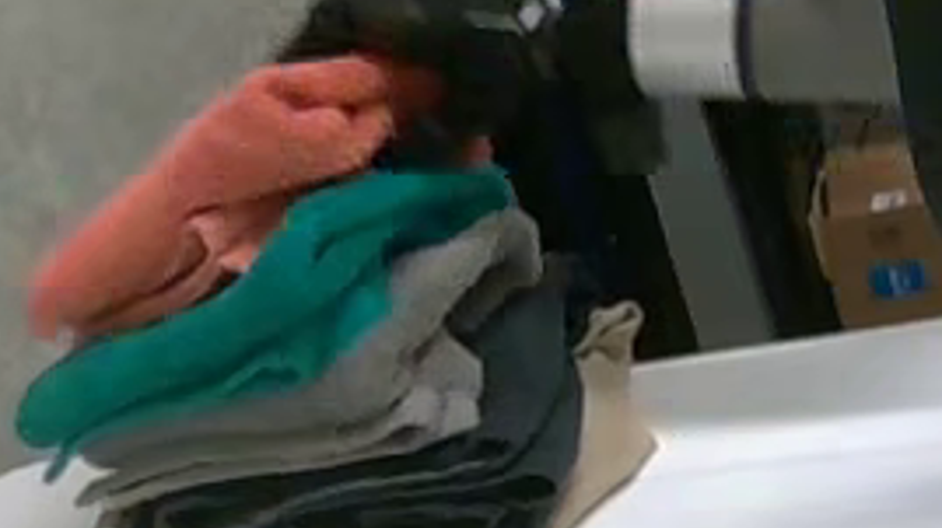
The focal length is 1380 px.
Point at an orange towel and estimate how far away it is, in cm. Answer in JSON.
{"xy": [292, 127], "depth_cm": 56.9}
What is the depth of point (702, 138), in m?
1.671
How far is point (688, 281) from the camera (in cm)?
172.6
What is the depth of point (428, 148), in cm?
61.3
